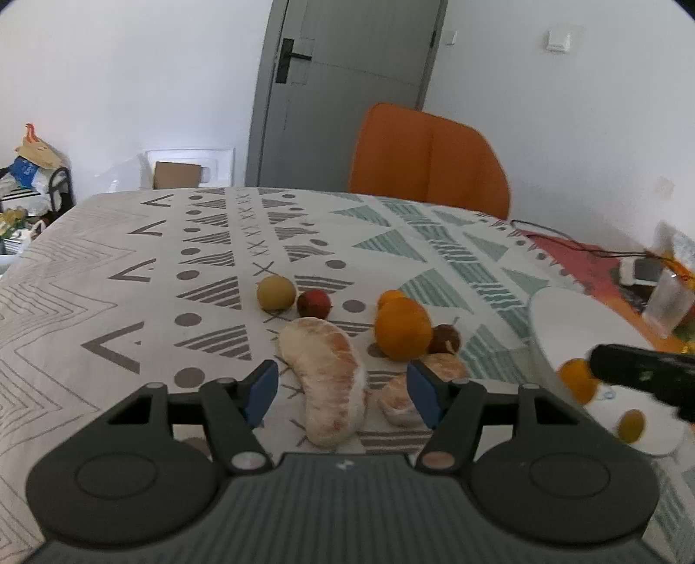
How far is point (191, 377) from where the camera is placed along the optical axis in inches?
6.64

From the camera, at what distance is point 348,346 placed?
0.192 meters

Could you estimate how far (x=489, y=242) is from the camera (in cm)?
43.9

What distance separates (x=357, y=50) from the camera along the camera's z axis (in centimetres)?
129.0

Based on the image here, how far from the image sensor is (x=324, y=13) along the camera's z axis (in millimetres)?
1128

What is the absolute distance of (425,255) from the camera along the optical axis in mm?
350

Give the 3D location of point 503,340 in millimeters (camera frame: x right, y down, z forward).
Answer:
(137, 44, 252)

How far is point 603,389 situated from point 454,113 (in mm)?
1483

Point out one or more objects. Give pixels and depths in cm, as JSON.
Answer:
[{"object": "red fruit", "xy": [314, 304], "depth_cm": 22.3}, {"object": "yellow-brown fruit", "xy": [276, 293], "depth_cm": 22.4}, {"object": "large peeled citrus segment", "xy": [326, 378], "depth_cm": 17.5}, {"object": "dark stemmed fruit", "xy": [445, 339], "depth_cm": 21.5}, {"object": "patterned tablecloth", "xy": [130, 282], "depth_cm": 22.0}]

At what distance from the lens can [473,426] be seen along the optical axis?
0.237 feet

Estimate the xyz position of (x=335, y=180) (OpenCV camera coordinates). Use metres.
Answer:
(-0.051, -0.589, 1.680)

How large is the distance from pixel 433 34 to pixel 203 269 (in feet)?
6.006

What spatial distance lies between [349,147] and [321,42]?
0.598m

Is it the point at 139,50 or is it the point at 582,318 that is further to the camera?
the point at 139,50

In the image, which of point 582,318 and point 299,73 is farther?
point 299,73

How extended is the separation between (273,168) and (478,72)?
1.115 meters

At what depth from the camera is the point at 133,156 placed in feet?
4.135

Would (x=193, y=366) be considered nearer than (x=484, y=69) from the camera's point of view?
Yes
